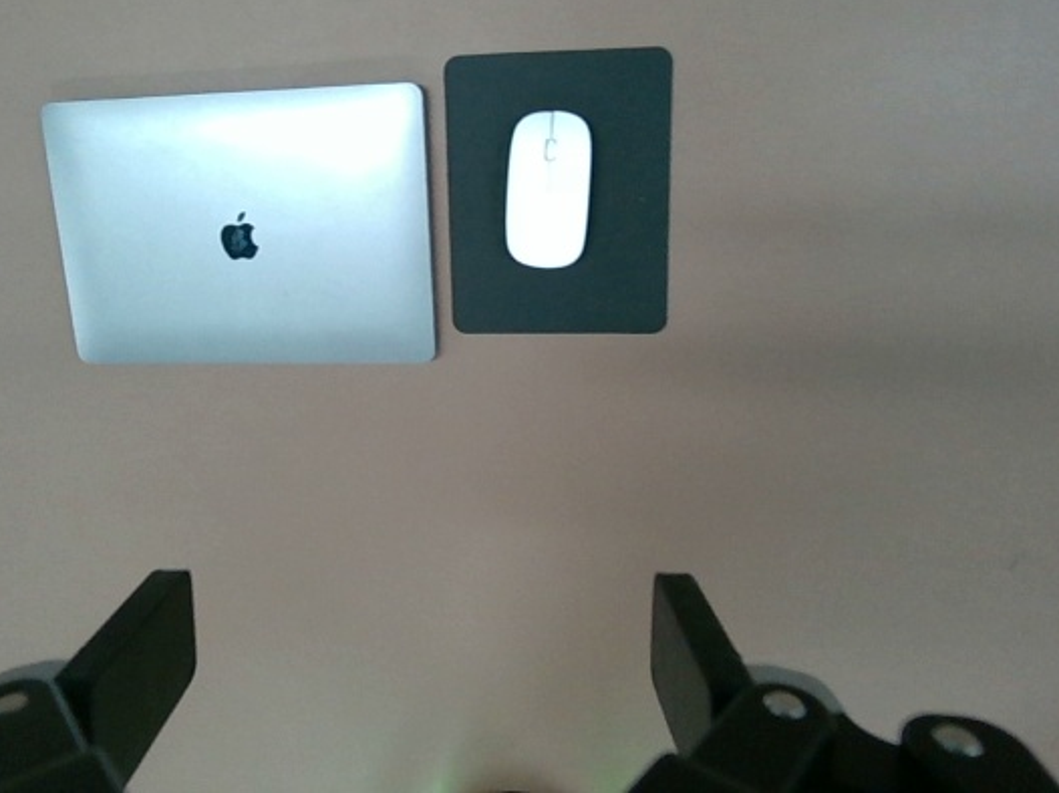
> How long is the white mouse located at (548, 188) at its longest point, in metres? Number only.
0.113
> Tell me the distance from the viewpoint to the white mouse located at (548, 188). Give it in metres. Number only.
0.558
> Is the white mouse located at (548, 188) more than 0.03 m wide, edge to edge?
yep
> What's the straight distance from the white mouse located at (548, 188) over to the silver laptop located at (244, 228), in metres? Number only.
0.239
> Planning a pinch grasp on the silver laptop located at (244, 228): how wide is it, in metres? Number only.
0.210
